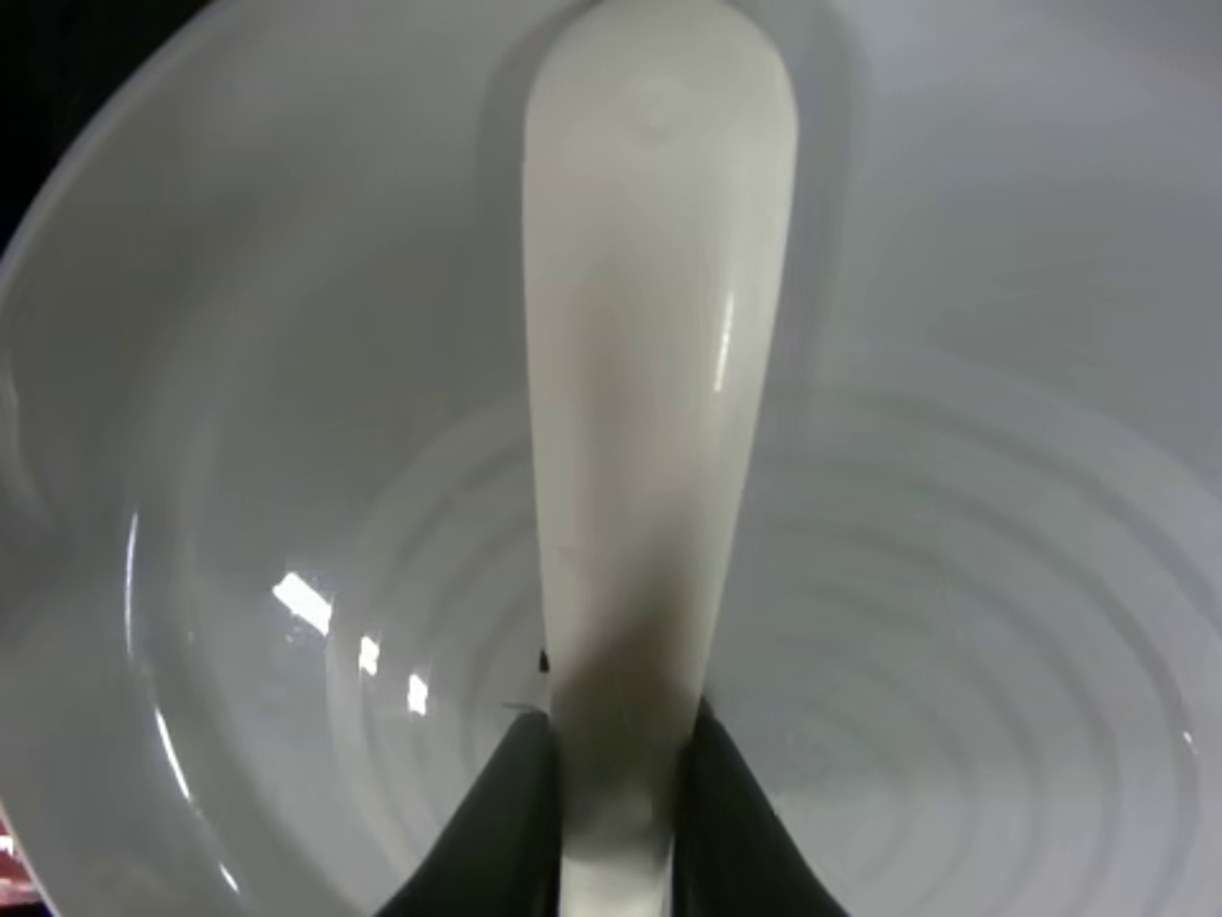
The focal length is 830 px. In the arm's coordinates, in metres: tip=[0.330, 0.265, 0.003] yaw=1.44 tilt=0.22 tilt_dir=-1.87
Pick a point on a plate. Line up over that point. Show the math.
Plate: at (1065, 683)
Going straight down, the gripper lands at: (601, 761)
Gap right in the image ≈ 0.046 m
Gap up in the image ≈ 0.016 m
Image right, in the arm's axes = (cos(yaw), sin(yaw)) = (cos(1.44), sin(1.44)) = (0.130, 0.991)
Image up, in the arm's axes = (-sin(yaw), cos(yaw)) = (-0.991, 0.130)
Move = gap right · image right + gap up · image up = 0.046 · (0.130, 0.991) + 0.016 · (-0.991, 0.130) = (-0.010, 0.048) m
New position = tip + move = (0.330, 0.265) + (-0.010, 0.048) = (0.320, 0.313) m
Length of the move = √((-0.010)² + 0.048²) = 0.049 m
Lined up before moving (within 0.02 m)? 0.049 ≥ 0.02, so no
